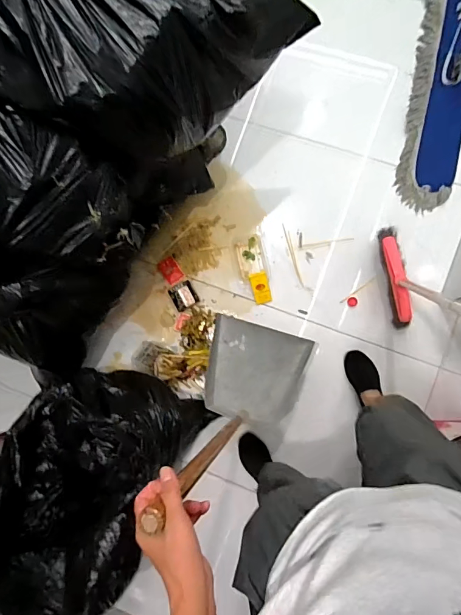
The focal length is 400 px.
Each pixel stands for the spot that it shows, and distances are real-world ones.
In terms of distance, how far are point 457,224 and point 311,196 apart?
49.9 cm

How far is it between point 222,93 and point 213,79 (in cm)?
4.6

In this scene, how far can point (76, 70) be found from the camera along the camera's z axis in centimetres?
71.3

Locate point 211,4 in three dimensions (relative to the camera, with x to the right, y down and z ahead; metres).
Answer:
(-0.034, -0.555, 0.739)

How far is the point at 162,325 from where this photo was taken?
1443 mm

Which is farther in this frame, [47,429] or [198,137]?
[47,429]

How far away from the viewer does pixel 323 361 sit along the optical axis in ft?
4.542

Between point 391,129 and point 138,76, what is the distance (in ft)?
6.180

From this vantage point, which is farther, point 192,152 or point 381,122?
point 381,122

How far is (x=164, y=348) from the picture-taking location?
1356mm

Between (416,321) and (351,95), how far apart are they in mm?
1524

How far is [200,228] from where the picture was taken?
1443 millimetres

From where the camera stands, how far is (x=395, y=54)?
6.845 ft

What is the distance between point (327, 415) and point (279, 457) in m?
0.225

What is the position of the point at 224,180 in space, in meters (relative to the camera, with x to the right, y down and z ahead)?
(-0.022, -0.463, 1.460)

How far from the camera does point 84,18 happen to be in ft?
2.267

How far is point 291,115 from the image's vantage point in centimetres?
238.5

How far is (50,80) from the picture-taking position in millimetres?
714

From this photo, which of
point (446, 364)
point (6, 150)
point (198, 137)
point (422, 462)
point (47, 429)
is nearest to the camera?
point (422, 462)

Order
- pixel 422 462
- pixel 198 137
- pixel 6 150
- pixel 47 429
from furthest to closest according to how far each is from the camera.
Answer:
pixel 47 429
pixel 198 137
pixel 6 150
pixel 422 462

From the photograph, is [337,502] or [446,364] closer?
[337,502]

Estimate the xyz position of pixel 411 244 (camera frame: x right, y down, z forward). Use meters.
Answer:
(0.630, -0.218, 1.415)

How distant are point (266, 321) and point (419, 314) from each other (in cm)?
51.0
